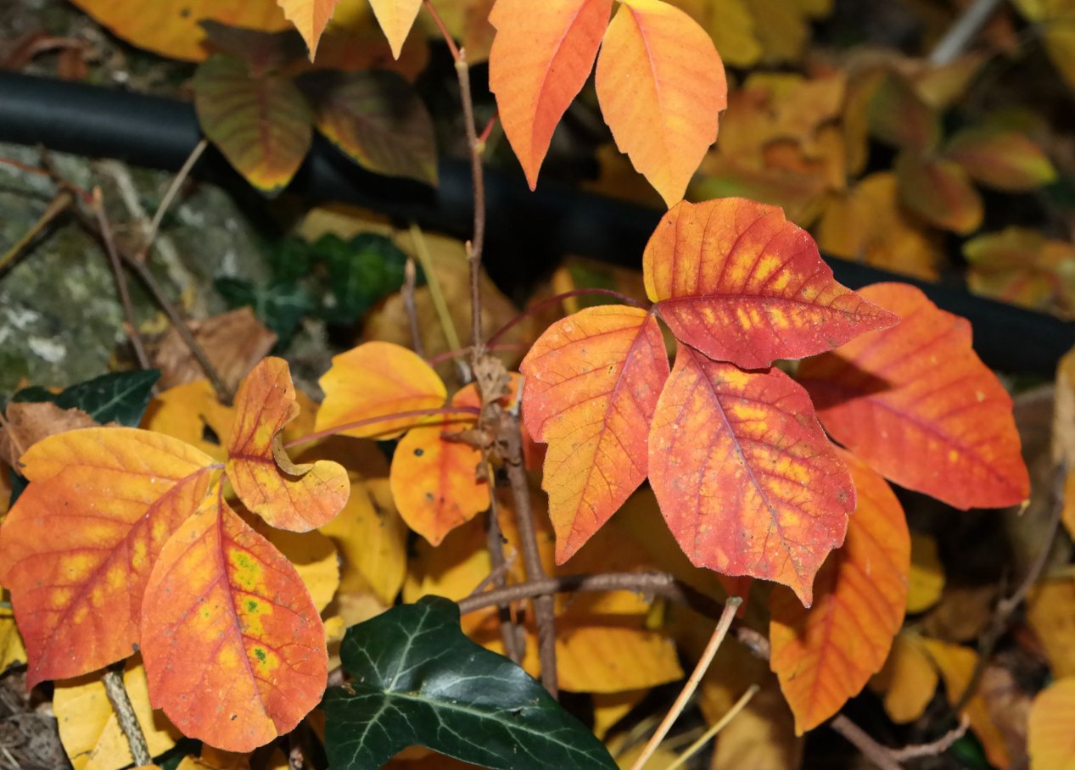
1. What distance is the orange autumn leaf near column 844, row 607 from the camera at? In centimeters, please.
35.6 centimeters
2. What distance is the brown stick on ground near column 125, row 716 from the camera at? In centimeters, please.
34.9 centimeters
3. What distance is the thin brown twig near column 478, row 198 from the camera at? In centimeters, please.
34.1 centimeters
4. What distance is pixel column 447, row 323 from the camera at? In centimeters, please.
49.5 centimeters
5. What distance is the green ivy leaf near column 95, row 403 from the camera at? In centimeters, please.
37.9 centimeters
